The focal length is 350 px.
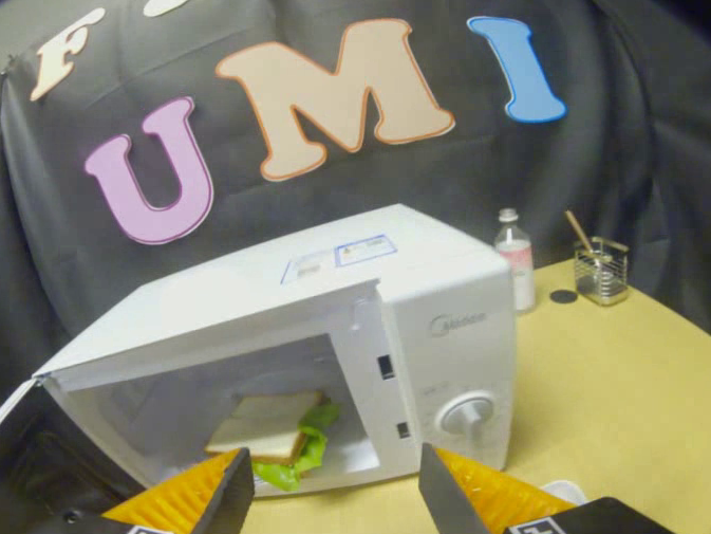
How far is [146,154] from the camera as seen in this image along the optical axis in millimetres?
564

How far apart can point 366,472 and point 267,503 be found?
127mm

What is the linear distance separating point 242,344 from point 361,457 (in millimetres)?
186

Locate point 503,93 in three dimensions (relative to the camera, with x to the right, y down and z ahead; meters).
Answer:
(0.294, -0.401, 0.542)

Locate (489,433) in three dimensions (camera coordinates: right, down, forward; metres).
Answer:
(0.112, 0.146, 0.226)

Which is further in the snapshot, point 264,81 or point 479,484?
point 264,81

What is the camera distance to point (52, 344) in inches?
26.51

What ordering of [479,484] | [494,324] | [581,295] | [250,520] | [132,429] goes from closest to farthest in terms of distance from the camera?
[479,484] < [494,324] < [250,520] < [132,429] < [581,295]

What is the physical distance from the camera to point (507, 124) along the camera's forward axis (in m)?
0.565

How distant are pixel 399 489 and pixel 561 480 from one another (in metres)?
0.163

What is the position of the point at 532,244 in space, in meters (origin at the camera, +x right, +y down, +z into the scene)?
(0.375, -0.065, 0.647)

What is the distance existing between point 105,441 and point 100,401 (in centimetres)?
5.4

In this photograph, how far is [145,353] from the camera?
214mm

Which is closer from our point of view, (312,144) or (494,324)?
(494,324)

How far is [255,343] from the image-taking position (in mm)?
215

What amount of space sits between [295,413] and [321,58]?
2.129 feet

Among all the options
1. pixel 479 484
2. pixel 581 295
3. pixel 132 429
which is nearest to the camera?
pixel 479 484

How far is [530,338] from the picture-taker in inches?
17.83

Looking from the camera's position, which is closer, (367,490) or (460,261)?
(460,261)

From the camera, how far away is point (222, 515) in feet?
0.250

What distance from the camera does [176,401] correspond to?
0.396 meters

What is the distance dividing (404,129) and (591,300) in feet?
1.563

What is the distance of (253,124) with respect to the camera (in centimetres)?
55.5
